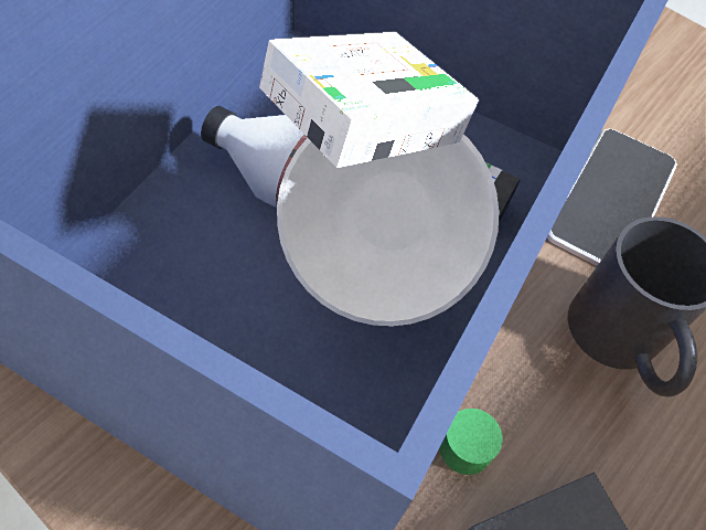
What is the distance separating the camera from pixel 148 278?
486 millimetres

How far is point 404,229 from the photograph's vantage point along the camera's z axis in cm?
44.7

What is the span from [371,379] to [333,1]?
0.337 meters

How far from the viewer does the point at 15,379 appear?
44.2 cm

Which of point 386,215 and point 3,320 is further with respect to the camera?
point 386,215

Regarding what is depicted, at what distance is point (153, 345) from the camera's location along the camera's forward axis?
22.6 centimetres

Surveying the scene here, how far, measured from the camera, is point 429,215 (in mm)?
443

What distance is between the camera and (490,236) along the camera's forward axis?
0.398 metres

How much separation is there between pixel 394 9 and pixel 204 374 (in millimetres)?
433

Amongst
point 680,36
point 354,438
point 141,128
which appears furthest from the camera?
point 680,36

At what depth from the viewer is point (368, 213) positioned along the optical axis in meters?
0.449

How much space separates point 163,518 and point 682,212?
461 millimetres

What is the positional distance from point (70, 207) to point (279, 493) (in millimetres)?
273

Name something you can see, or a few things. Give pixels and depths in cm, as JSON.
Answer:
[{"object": "phone", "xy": [611, 194], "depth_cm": 55.6}, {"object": "bowl", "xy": [388, 230], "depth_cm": 44.8}, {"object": "cylinder", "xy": [471, 442], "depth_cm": 41.7}, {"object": "mug", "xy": [637, 317], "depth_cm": 42.6}]

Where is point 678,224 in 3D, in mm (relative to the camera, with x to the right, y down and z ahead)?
(212, -26, 441)

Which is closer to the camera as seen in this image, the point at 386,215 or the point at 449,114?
the point at 449,114

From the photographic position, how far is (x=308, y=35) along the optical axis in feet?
2.094

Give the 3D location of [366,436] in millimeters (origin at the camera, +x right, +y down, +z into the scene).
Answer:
(4, 54, 215)
